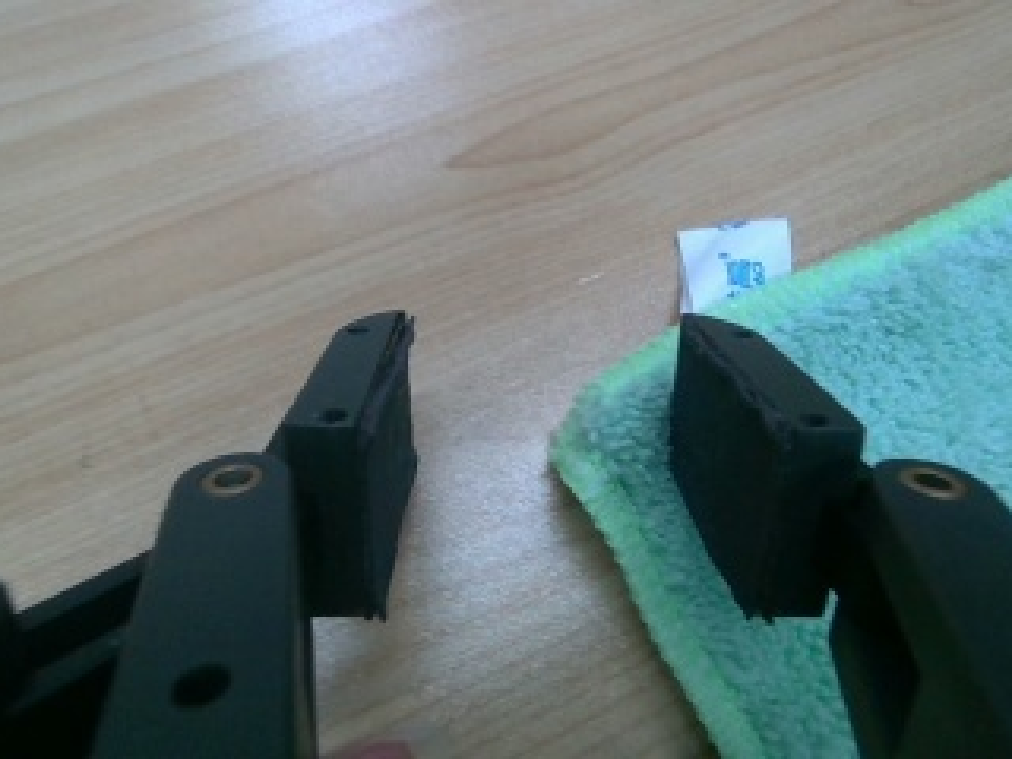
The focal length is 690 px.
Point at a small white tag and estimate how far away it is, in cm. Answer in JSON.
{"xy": [738, 251], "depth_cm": 13.2}
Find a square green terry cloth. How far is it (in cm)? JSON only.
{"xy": [975, 330], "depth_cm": 11.3}
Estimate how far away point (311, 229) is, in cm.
13.1
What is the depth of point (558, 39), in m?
0.158
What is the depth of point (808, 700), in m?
0.084
